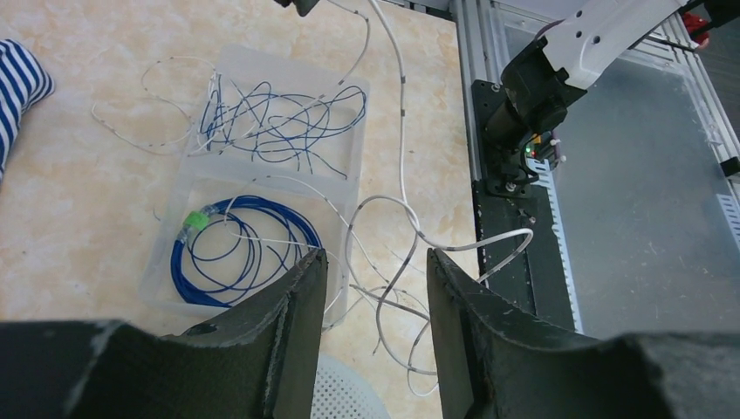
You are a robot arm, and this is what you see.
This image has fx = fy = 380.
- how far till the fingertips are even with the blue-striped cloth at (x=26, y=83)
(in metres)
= 0.248
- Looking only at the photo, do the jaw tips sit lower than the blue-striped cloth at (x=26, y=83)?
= yes
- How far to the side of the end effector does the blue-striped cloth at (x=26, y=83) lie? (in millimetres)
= left by 342
